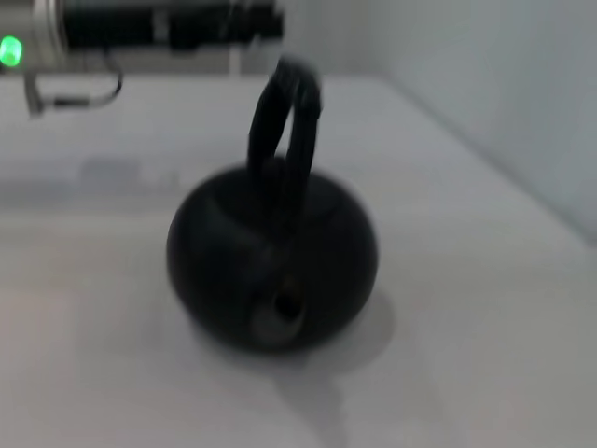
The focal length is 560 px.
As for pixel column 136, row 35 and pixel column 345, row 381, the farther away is pixel column 136, row 35.
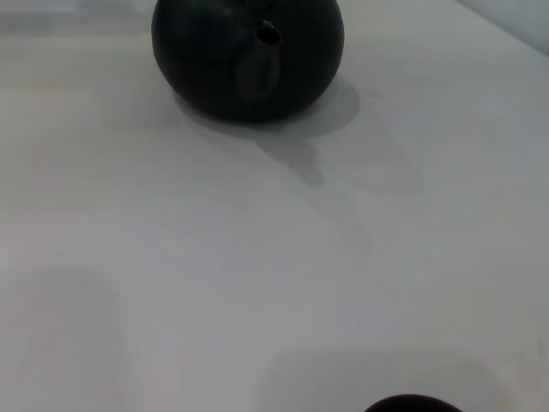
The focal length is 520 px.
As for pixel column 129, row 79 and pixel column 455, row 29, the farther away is pixel column 455, row 29.
